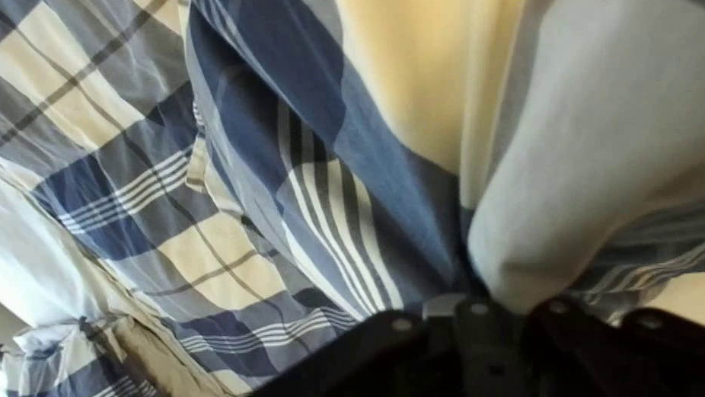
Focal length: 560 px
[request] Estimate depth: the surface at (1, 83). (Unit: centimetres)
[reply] The surface at (1, 83) sits about 72.2 centimetres away.
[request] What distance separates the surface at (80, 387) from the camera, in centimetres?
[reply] Looks like 102.3 centimetres.
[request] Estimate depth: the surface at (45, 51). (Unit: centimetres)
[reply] Looks like 66.7 centimetres.
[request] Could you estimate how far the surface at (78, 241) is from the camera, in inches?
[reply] 37.4 inches from the camera.
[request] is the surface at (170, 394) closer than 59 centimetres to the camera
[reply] nope
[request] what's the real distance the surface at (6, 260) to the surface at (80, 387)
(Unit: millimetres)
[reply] Straight line: 291 millimetres.
